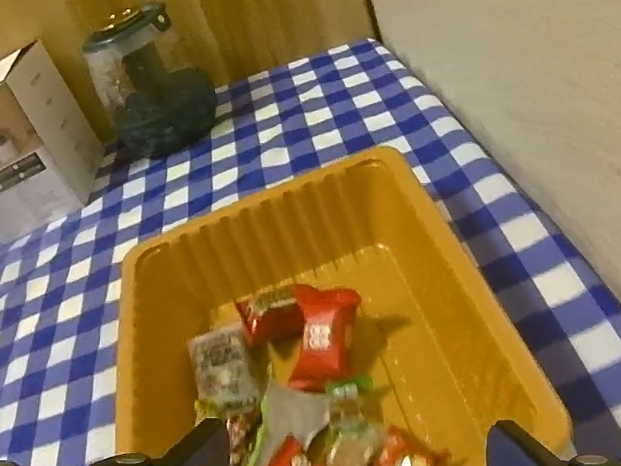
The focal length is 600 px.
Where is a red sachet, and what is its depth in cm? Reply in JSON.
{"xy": [326, 309], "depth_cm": 36.5}
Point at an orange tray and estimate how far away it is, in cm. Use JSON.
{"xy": [450, 368], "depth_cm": 35.4}
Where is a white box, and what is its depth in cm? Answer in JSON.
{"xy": [15, 140], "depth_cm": 56.8}
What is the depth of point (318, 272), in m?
0.451
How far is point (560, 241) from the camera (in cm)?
39.8
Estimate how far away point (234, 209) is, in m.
0.425
